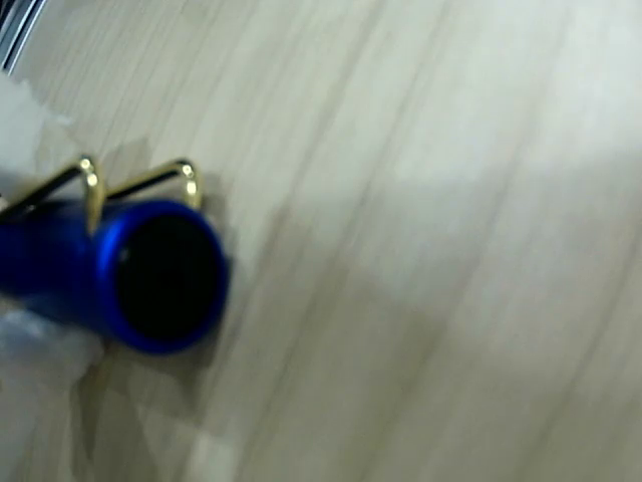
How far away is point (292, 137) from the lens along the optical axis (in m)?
0.09

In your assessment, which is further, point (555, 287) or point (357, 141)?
point (357, 141)

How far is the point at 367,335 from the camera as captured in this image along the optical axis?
76 millimetres

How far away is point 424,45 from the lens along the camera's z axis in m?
0.08

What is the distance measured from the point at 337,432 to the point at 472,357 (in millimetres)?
22

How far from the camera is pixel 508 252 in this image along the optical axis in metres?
0.07

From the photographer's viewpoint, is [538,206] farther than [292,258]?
No

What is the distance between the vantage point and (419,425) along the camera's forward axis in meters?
0.07

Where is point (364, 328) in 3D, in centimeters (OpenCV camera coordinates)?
(0.2, 0.9, 7.6)

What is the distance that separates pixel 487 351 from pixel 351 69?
0.04 meters

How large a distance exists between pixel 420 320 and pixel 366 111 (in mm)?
30

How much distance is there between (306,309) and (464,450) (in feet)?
0.10

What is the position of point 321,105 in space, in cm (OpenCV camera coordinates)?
(-0.4, -2.2, 8.7)

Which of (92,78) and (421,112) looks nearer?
(421,112)

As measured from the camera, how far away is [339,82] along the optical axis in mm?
85

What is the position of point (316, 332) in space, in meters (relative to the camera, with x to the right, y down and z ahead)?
(-0.004, 0.011, 0.081)

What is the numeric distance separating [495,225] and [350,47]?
37 millimetres

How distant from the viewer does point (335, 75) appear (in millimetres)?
86

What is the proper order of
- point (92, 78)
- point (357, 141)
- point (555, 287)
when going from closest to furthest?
point (555, 287), point (357, 141), point (92, 78)

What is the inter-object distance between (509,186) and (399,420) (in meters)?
0.03

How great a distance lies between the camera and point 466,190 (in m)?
0.07

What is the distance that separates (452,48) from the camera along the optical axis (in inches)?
2.91

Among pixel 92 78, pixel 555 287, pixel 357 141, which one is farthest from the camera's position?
pixel 92 78
